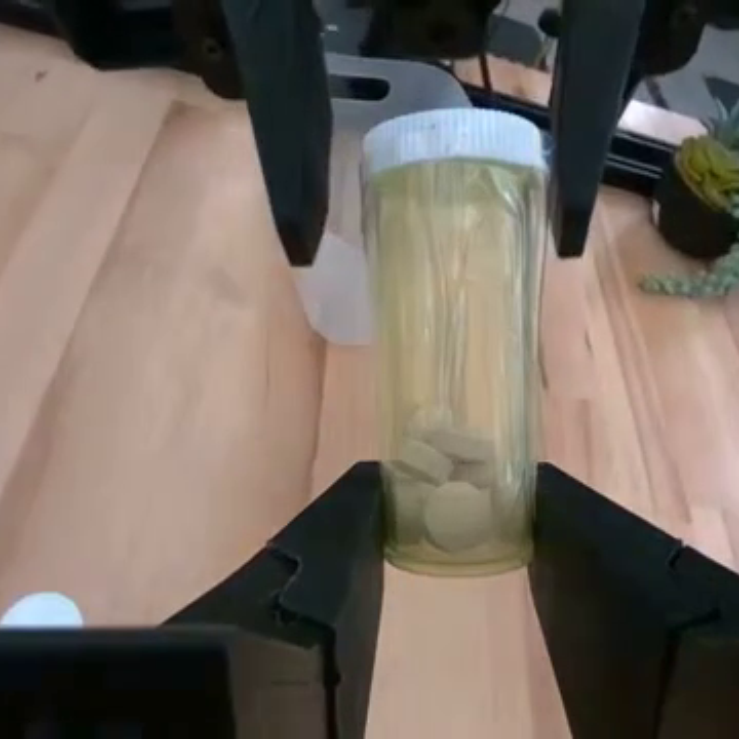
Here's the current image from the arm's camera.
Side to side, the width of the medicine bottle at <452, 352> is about 2.3 centimetres.
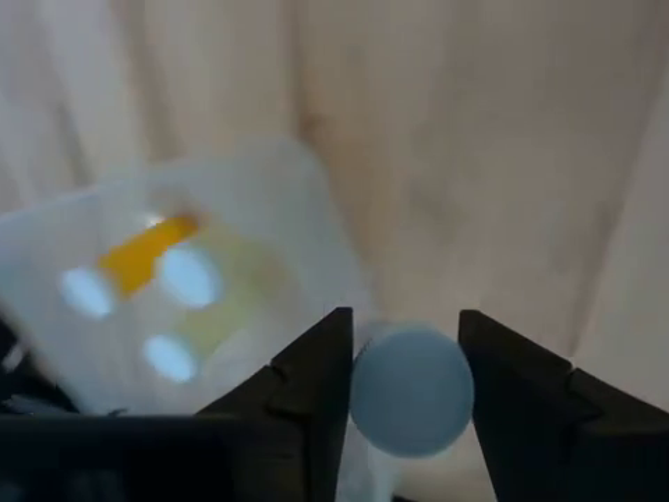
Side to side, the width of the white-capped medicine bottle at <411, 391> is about 2.5 centimetres.
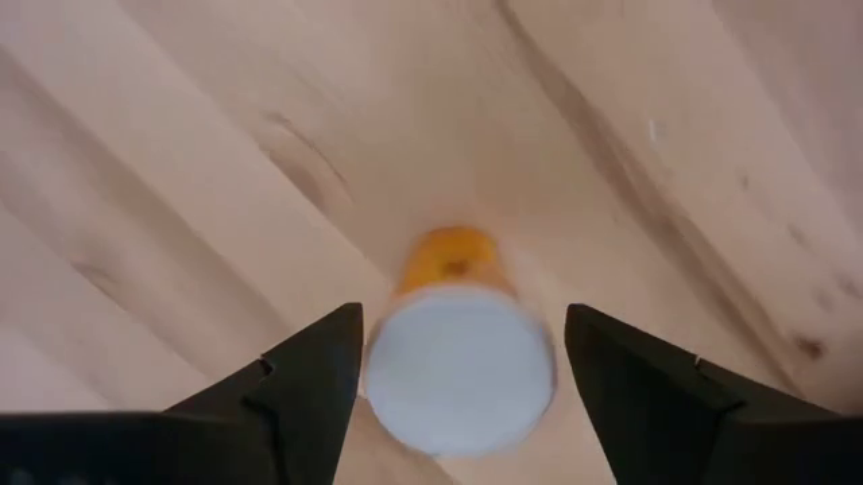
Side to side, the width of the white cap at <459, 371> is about 4.2 centimetres.
